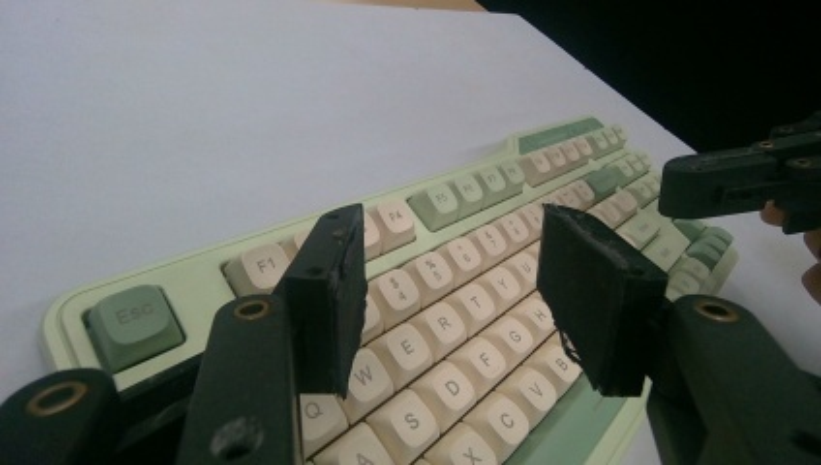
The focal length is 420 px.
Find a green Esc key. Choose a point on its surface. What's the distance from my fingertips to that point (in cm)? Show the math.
Where the fingertips would meet: at (447, 240), depth: about 11.2 cm
Green Esc key: at (130, 324), depth: about 10.8 cm
Forward = object depth - fingertip depth = 10.8 - 11.2 = -0.4 cm
Right of the fingertips: about -8.2 cm
Down from the fingertips: about 2.2 cm
Distance = sqrt(forward^2 + right^2 + down^2) = sqrt((-0.4)^2 + (-8.2)^2 + 2.2^2) = 8.5 cm
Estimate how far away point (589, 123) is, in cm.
32.8
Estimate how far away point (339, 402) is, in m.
0.12
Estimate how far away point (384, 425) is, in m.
0.12
